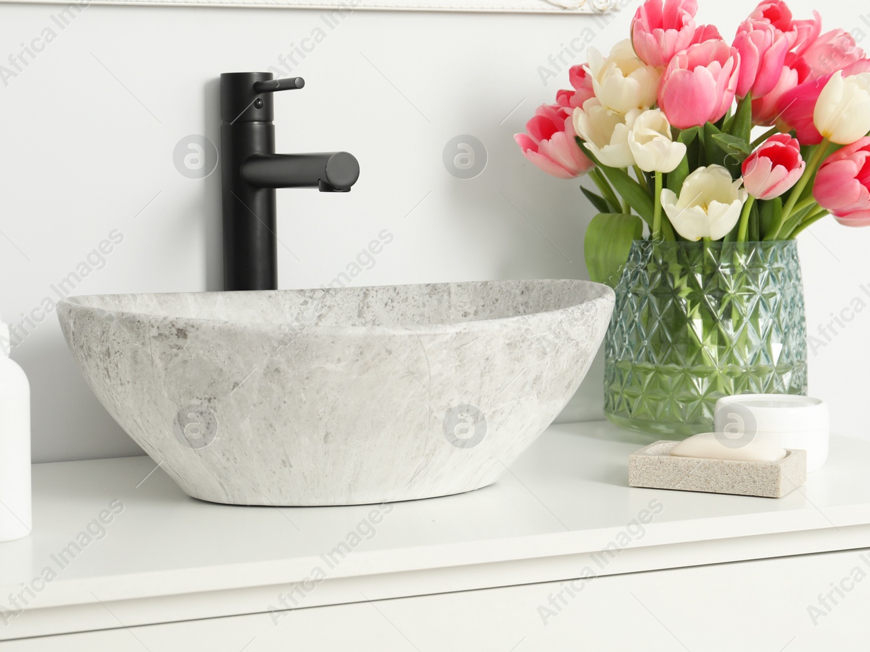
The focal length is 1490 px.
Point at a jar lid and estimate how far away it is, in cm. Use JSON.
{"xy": [771, 412], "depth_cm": 111.0}
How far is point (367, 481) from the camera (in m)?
1.018
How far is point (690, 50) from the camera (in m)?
1.162
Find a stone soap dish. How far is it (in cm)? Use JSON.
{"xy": [716, 473], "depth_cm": 106.2}
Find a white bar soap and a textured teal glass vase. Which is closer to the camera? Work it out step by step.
White bar soap: at (729, 448), depth ≈ 107.8 cm
Textured teal glass vase: at (702, 331), depth ≈ 121.5 cm
Compare the depths: 107.8 < 121.5
Closer to the camera: white bar soap
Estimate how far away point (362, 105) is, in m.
1.310
